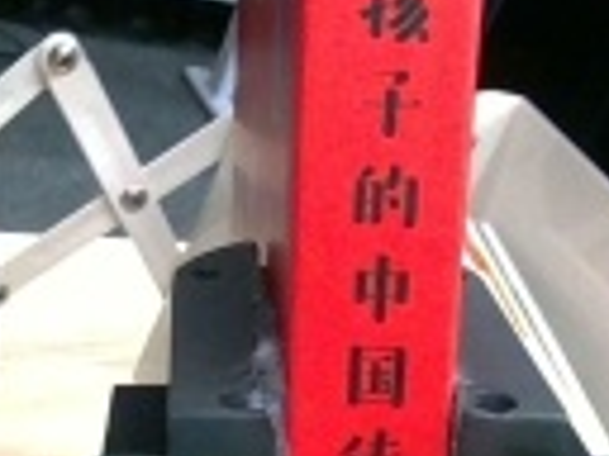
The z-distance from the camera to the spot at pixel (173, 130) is 85 inches.
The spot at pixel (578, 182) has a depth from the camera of 13 inches.
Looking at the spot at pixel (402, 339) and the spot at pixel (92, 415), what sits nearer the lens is the spot at pixel (402, 339).
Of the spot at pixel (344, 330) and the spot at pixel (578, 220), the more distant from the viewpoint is the spot at pixel (578, 220).
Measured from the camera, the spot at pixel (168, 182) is 13 inches away.
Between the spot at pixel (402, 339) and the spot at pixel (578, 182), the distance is 11 inches.
